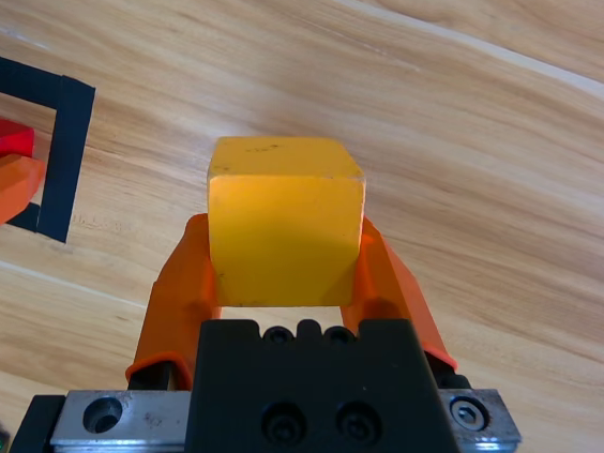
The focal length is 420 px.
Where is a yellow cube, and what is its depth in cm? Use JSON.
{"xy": [286, 195], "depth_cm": 11.3}
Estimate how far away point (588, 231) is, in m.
0.249
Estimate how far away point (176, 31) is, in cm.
22.6
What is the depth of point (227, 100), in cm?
23.6
